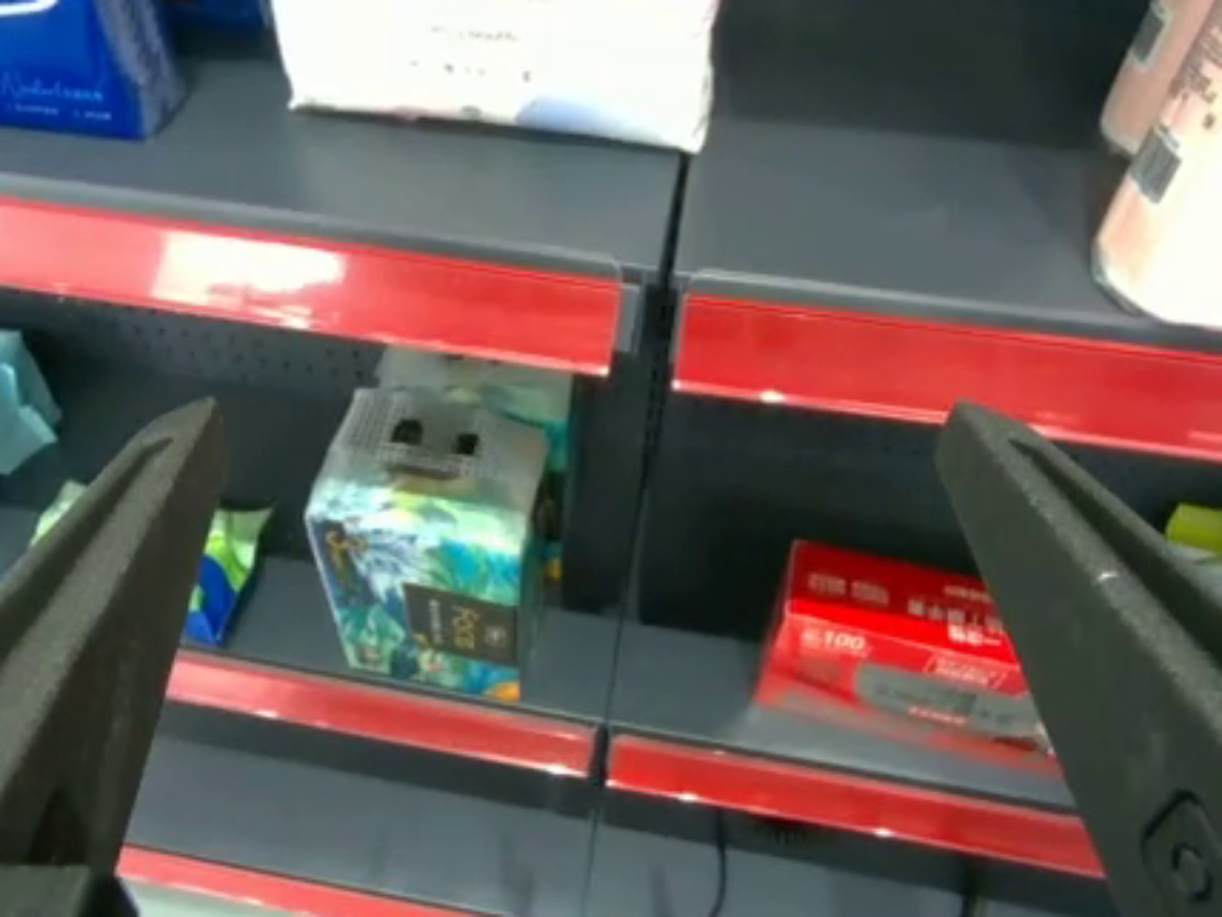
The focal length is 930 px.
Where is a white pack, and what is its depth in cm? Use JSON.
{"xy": [541, 35], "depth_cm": 39.6}
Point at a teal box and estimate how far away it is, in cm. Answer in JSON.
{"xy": [435, 467], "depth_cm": 57.5}
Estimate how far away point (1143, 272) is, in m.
0.355
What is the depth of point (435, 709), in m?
0.681
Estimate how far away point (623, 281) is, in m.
0.381
